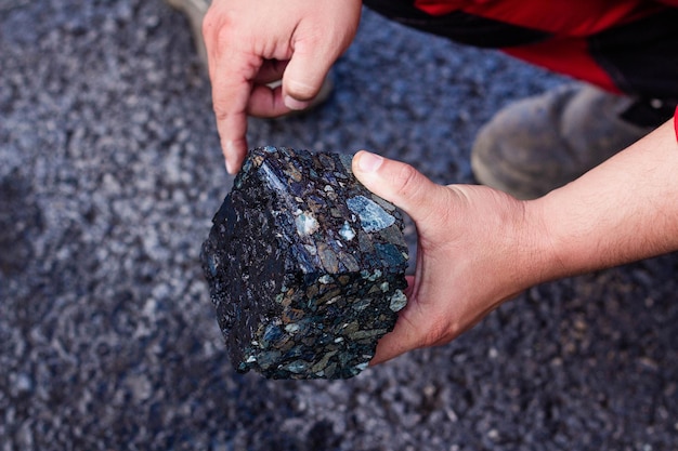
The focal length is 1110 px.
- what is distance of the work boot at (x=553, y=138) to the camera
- 869 mm
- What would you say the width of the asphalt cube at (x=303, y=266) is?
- 104 mm
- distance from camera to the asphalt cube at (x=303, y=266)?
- 545 mm
